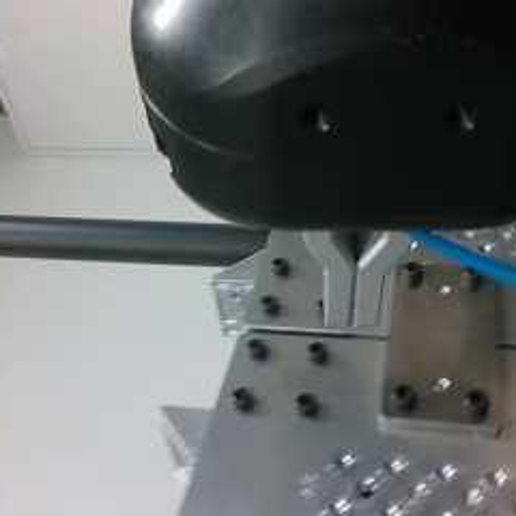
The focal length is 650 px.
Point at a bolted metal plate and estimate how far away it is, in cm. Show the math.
Pixel: (443, 345)
Endpoints: (390, 339), (497, 345)
Apparent size = sqrt((497 - 390)^2 + (345 - 339)^2) = 107 px
Physical size: about 4.9 cm
Depth = focal length * physical size / apparent size = 650 * 4.9 / 107 = 29.8 cm
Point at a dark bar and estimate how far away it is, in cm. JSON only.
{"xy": [56, 237], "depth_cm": 45.1}
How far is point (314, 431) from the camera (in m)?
0.281
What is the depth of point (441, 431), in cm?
27.5
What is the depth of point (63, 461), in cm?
111.8
